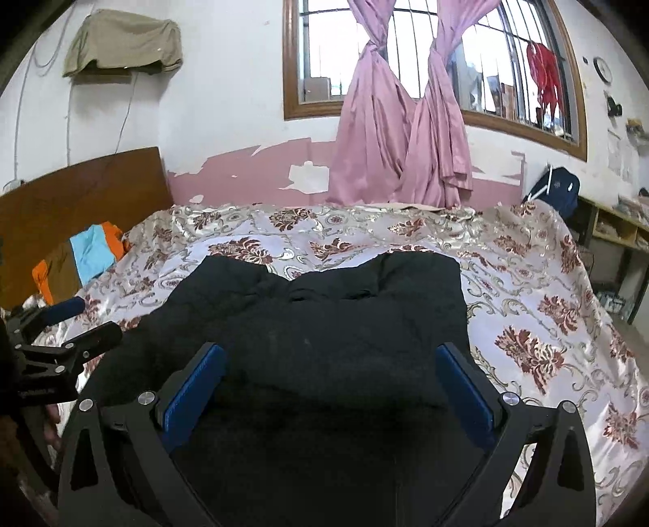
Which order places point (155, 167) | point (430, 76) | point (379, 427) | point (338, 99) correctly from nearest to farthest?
point (379, 427) < point (430, 76) < point (338, 99) < point (155, 167)

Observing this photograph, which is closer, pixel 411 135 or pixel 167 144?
pixel 411 135

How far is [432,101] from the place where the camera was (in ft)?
2.878

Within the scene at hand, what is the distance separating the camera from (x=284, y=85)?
1010 millimetres

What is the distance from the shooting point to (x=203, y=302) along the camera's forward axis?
1.181ft

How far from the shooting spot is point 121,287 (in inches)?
25.28

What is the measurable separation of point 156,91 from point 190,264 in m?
1.571

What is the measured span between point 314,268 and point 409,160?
0.727m

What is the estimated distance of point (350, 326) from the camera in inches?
11.87

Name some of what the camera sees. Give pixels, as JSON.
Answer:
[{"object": "window wall", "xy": [243, 101]}]

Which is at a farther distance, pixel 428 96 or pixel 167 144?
pixel 167 144

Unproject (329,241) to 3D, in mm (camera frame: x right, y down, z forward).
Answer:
(15, -106, 804)

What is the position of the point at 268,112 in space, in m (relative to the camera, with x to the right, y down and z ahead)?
(-0.296, -0.848, 1.096)

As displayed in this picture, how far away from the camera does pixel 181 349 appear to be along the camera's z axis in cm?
28.6

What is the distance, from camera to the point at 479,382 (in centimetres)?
7.6

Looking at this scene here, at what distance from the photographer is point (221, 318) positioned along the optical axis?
1.158 feet

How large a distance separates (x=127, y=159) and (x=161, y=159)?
36.6 centimetres

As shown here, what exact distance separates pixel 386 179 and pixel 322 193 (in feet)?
1.098
